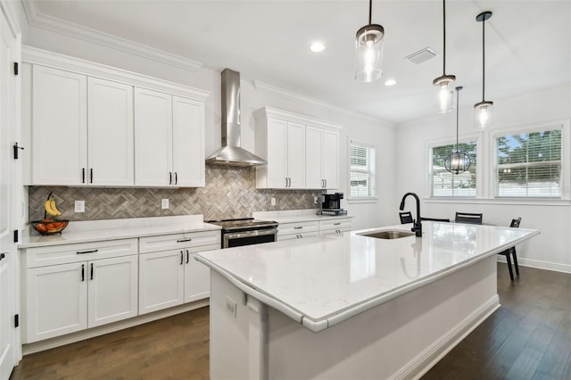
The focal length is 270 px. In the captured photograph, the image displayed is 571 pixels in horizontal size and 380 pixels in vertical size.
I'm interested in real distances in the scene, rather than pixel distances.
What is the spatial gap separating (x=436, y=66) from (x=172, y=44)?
334 centimetres

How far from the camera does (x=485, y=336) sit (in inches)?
96.1

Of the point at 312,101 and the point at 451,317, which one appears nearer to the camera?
the point at 451,317

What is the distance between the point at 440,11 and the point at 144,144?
3.21 meters

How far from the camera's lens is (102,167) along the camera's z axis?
2.66 meters

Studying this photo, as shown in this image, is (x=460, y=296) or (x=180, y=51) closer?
(x=460, y=296)

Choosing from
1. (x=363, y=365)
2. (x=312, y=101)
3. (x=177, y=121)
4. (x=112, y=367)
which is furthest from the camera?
(x=312, y=101)

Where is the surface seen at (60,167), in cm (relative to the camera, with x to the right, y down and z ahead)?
(-204, -21, 246)

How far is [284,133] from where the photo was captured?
4.11 meters

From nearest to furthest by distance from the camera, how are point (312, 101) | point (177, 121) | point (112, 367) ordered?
point (112, 367)
point (177, 121)
point (312, 101)

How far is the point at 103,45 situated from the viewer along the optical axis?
2973 millimetres

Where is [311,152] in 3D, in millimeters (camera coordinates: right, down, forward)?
(432, -607, 4453)

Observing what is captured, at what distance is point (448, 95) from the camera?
2271 mm

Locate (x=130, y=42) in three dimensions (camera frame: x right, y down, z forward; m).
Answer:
(-1.74, -1.66, 3.05)

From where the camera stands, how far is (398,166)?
21.8 ft

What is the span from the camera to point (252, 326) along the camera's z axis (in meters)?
1.21

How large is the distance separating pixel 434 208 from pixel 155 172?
5572mm

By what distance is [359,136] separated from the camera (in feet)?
19.2

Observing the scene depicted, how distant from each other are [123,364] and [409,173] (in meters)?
6.26

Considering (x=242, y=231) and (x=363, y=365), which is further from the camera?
(x=242, y=231)

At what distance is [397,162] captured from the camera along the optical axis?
6672mm

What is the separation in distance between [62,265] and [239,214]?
210cm

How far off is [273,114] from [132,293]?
2811 millimetres
